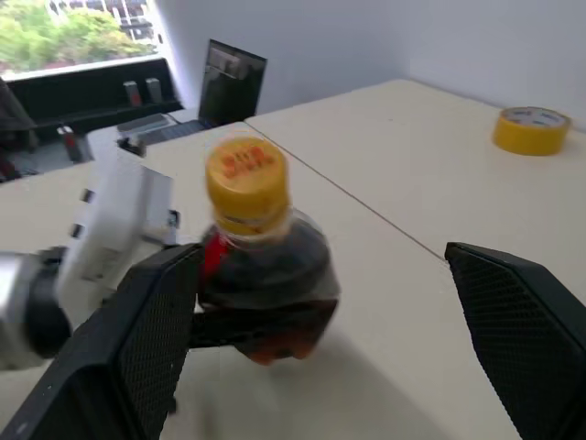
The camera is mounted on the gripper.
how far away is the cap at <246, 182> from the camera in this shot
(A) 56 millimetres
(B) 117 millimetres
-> B
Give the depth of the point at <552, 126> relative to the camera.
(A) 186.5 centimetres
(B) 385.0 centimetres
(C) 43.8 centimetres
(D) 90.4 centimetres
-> C
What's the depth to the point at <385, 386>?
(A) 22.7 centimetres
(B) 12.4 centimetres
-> A
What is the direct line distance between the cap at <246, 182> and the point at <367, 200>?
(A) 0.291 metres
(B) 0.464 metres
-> A
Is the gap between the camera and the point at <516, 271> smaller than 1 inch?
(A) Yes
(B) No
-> B
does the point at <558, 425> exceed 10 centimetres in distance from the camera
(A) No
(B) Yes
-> A
